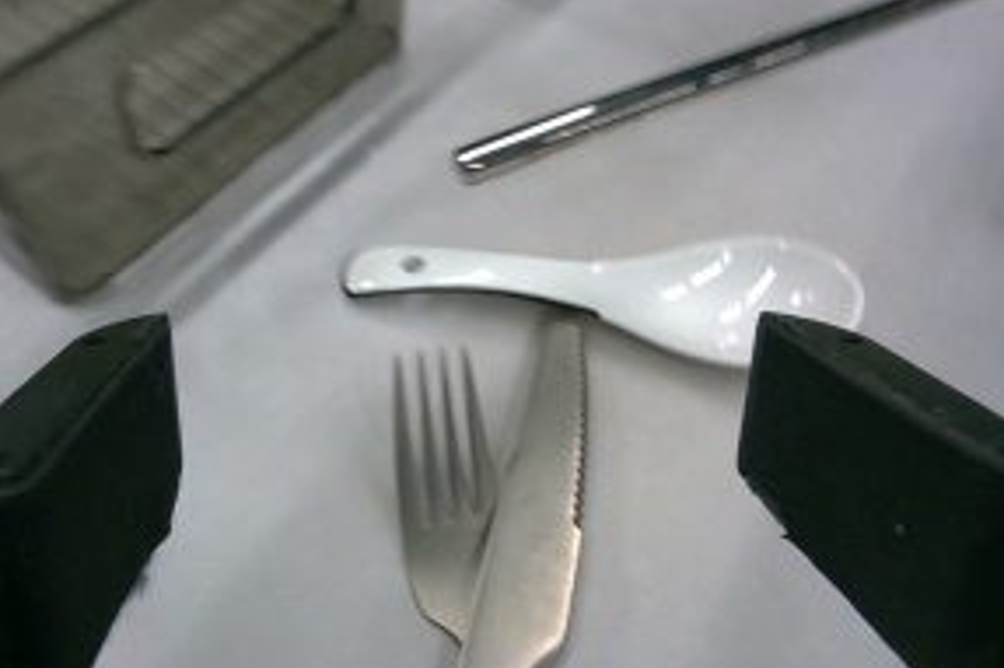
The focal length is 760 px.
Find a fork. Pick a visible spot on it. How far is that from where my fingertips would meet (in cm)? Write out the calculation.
Where the fingertips would meet: at (466, 351), depth ≈ 11.4 cm
Fork: at (446, 466), depth ≈ 18.8 cm
Ahead = object depth - fingertip depth = 18.8 - 11.4 = 7.4 cm
Right of the fingertips ≈ 0.1 cm
Down from the fingertips ≈ 3.3 cm
Total distance = √(ahead² + right² + down²) = √(7.4² + 0.1² + 3.3²) = 8.1 cm
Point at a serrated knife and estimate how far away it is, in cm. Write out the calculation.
Pixel: (529, 575)
Opposite edges: (498, 515), (579, 534)
Apparent size = √((579 - 498)² + (534 - 515)²) = 83 px
Physical size ≈ 1.9 cm
Distance from the camera = focal length × physical size / apparent size = 760 × 1.9 / 83 = 17.4 cm
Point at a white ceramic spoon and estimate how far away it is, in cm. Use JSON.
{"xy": [683, 295], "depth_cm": 21.3}
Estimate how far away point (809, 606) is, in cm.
17.4
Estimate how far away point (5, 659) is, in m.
0.067
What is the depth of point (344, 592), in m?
0.171
